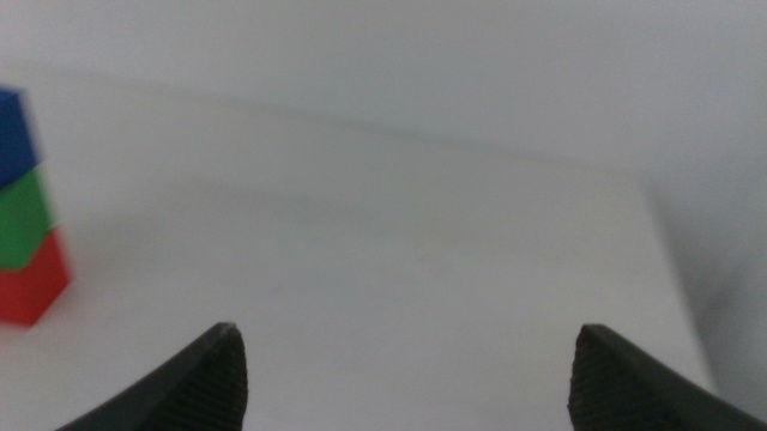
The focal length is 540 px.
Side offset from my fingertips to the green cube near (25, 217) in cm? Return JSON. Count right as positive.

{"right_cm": -23.9}

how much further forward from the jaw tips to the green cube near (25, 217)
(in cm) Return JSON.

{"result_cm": 22.9}

